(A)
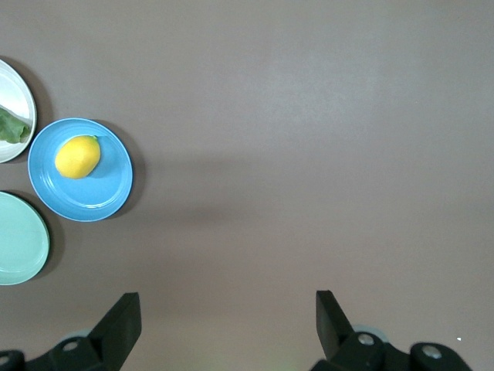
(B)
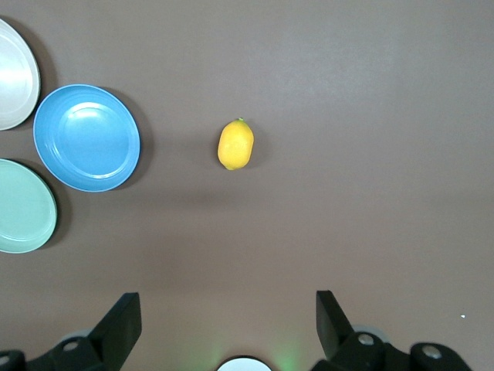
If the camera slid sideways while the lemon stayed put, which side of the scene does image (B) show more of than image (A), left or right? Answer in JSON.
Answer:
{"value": "left"}
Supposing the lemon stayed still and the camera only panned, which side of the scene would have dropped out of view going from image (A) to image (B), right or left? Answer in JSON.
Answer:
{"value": "right"}
